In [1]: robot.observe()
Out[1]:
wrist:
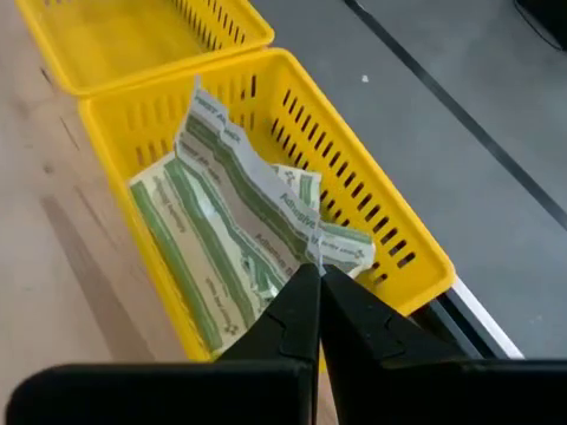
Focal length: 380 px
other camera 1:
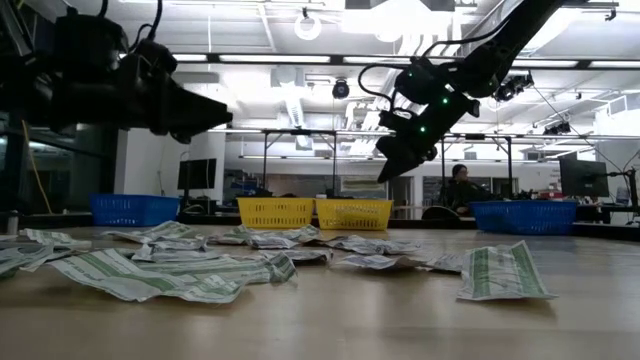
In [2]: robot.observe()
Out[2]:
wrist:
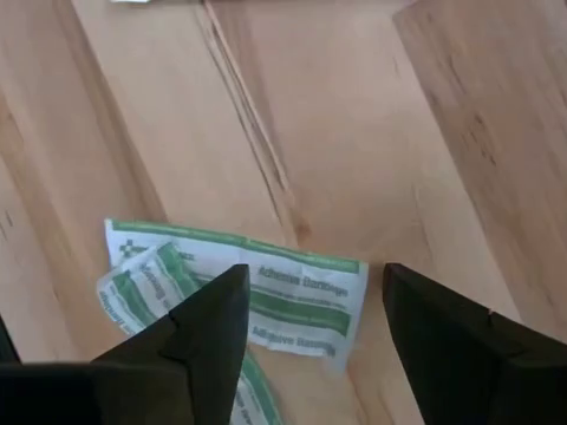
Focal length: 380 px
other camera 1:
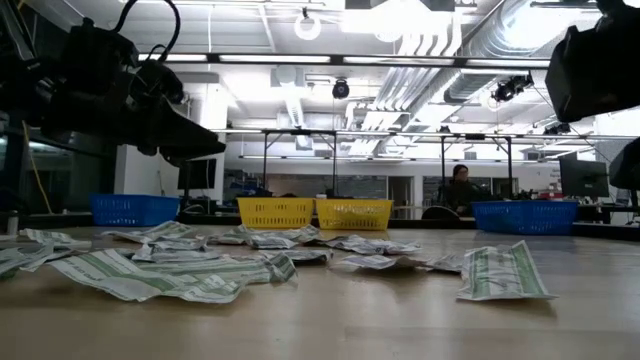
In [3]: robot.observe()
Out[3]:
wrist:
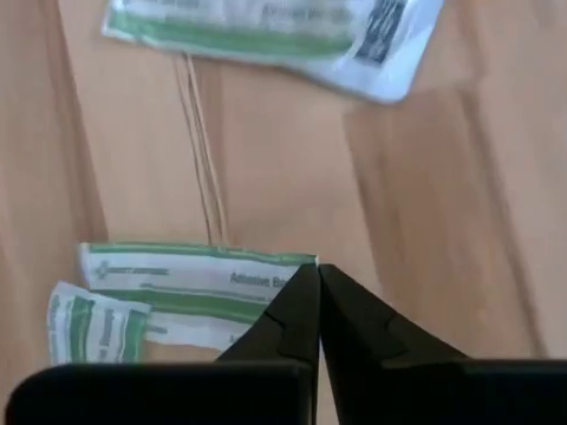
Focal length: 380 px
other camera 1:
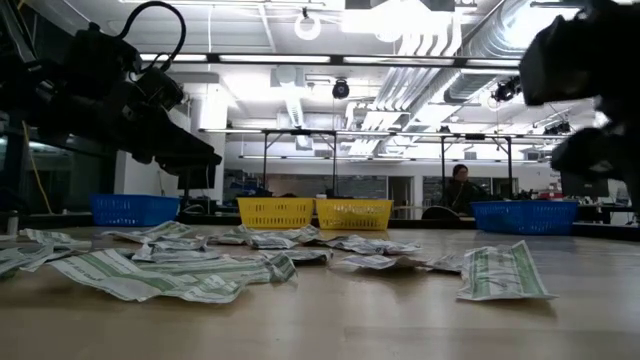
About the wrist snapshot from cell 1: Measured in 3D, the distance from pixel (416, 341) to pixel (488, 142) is 1.8 m.
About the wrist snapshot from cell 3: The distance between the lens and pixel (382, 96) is 0.1 m.
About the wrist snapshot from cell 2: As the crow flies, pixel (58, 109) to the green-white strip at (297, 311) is 0.1 m.
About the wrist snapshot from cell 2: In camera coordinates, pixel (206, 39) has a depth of 0.1 m.
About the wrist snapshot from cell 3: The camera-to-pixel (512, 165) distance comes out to 0.1 m.
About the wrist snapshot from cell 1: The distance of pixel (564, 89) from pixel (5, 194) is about 2.4 m.
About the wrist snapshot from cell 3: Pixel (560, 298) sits 0.1 m from the camera.
